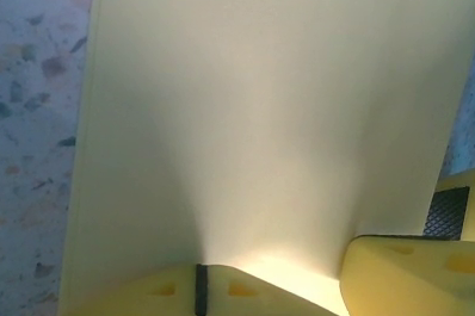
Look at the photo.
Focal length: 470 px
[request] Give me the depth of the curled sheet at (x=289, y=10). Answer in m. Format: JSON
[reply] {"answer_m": 0.085}
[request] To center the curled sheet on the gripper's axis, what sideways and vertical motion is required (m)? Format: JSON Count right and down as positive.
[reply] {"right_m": 0.016, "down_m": -0.052}
